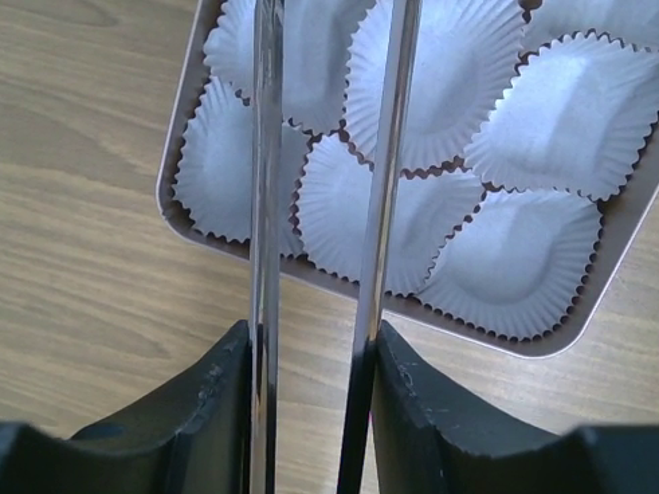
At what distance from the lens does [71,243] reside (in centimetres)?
28.4

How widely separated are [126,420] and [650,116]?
0.740 feet

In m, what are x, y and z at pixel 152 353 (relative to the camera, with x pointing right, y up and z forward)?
(-0.102, -0.061, 0.296)

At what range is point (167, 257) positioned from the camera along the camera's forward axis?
28.1 cm

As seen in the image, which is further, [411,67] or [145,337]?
[145,337]

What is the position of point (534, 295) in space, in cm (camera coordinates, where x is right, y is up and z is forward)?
(9.8, -2.4, 25.1)

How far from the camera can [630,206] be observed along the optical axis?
208 millimetres

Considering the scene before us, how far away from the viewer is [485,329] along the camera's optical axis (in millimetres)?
231

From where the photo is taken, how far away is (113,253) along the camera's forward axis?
283mm

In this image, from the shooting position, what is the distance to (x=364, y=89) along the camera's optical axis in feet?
0.728

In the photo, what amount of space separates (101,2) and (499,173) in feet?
0.671

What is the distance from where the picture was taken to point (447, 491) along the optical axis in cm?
5.8

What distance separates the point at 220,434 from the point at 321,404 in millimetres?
211

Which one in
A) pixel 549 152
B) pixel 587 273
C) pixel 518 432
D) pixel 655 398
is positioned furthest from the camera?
pixel 655 398

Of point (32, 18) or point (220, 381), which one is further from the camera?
point (32, 18)

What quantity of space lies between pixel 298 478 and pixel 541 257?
187 mm

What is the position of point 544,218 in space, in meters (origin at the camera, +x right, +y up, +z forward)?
(0.100, 0.013, 0.246)

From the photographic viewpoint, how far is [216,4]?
0.703 ft

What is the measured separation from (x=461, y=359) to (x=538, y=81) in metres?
0.141

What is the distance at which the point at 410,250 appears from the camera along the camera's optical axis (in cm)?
24.0

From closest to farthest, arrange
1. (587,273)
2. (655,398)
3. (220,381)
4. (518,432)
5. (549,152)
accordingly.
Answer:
(518,432)
(220,381)
(587,273)
(549,152)
(655,398)

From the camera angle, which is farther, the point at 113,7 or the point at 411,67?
the point at 113,7

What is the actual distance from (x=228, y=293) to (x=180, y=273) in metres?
0.028
